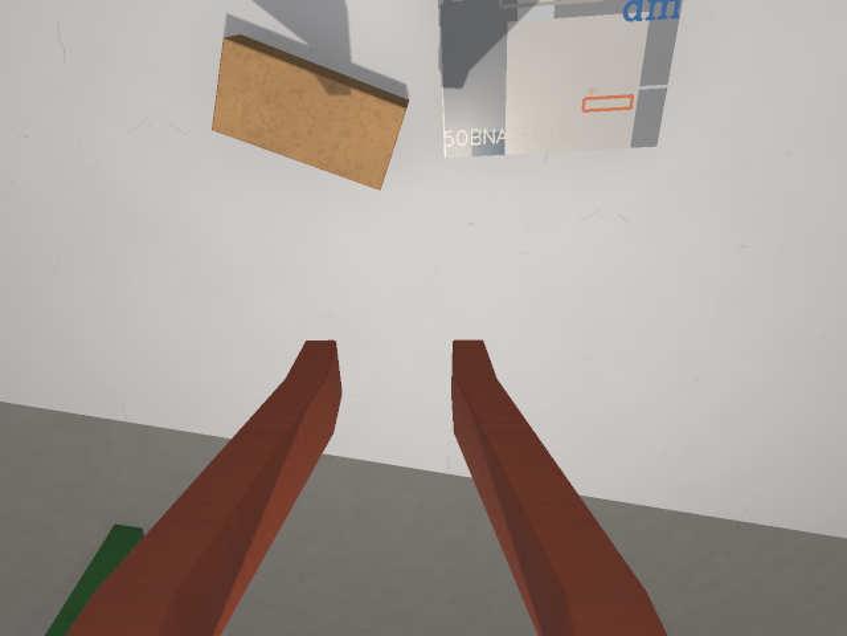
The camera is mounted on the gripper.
The box at (306, 111) on the left side of the tool? Return JSON.
Answer:
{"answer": true}
fingertips to the surface at (350, 168) under 10 cm? Return JSON.
Answer:
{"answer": false}
Forward gap along the approach axis between gripper tips and the box at (306, 111)? I need it in cm. Return JSON.
Answer:
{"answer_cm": 18.6}
